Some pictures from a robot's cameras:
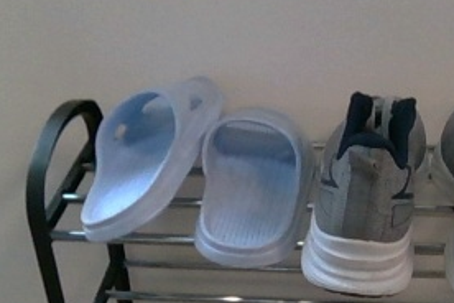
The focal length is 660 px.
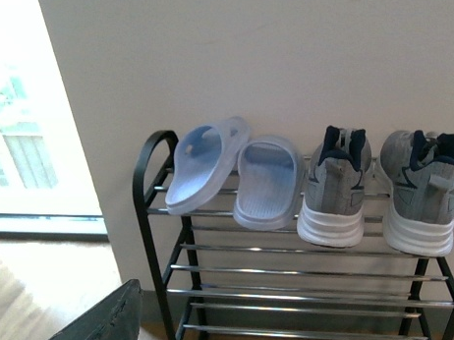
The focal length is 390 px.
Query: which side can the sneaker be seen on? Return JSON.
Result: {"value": "right"}
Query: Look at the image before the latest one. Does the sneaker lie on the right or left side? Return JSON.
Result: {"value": "right"}
